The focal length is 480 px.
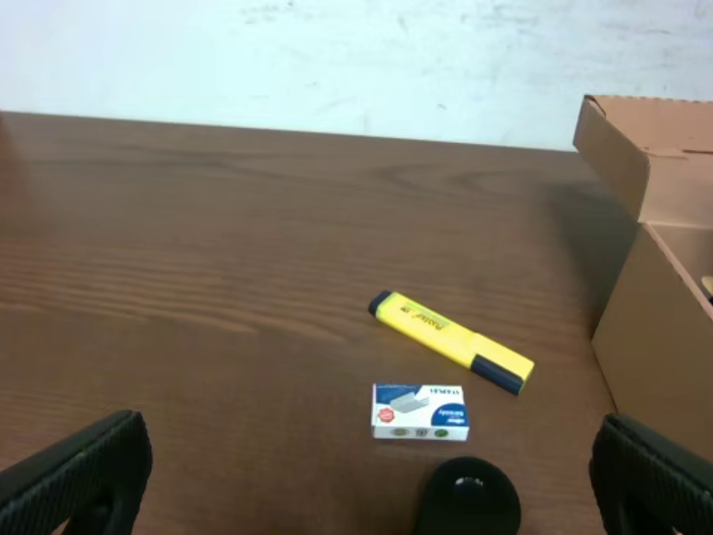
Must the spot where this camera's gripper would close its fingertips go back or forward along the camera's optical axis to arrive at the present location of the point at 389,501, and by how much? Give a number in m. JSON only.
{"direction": "forward", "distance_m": 0.148}

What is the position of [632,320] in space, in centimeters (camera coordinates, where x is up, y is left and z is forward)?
(-3.1, -16.0, 27.5)

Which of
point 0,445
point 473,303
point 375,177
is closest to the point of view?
point 0,445

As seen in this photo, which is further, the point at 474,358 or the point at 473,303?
the point at 473,303

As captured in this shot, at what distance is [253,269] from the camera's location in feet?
1.286

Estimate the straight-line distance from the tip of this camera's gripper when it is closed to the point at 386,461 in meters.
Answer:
0.180

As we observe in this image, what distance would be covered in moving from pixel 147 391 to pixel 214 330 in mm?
59

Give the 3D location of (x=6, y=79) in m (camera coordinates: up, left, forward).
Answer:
(0.242, 0.451, 0.626)

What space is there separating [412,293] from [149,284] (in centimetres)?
20.3

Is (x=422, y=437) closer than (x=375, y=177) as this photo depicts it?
Yes

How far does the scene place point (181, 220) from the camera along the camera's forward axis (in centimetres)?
44.6

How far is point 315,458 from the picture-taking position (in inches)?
10.30

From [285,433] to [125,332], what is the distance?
142 mm

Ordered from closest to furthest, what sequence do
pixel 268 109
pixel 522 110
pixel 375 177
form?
pixel 375 177 < pixel 522 110 < pixel 268 109

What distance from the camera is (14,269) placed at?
0.386 meters

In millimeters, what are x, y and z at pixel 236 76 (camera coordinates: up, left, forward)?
(232, 145, 588)

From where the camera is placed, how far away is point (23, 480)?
0.066 m

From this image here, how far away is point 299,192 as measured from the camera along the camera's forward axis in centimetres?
49.4

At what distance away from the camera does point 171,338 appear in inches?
13.01

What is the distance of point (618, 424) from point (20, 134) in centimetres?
71.0

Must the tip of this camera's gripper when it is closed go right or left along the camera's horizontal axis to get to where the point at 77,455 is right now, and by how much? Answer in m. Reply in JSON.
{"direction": "left", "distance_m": 0.044}

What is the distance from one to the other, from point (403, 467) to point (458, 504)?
0.040 metres

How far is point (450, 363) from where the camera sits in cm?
31.5

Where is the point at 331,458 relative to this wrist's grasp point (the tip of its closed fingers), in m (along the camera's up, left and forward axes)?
(-0.070, 0.015, 0.166)

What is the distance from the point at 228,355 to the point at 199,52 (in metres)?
0.417

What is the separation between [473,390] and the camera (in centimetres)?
29.9

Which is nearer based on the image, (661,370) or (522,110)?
(661,370)
